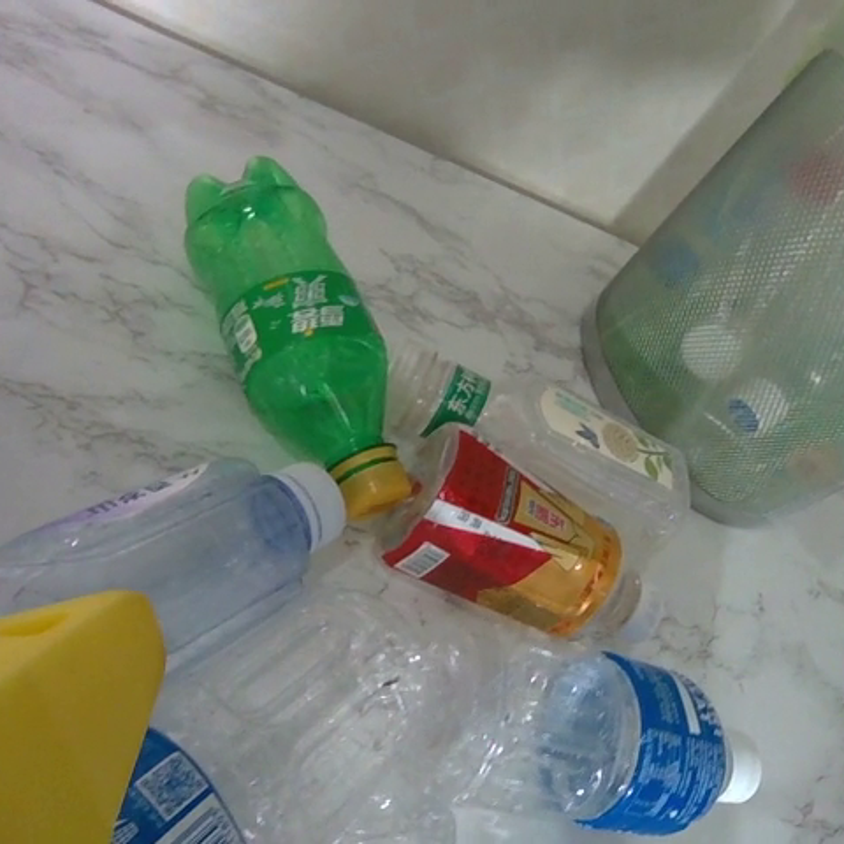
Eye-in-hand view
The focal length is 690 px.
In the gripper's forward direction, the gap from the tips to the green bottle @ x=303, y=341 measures 6.9 inches.
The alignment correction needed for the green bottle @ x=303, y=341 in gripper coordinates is 3.1 inches left and 1.2 inches down.
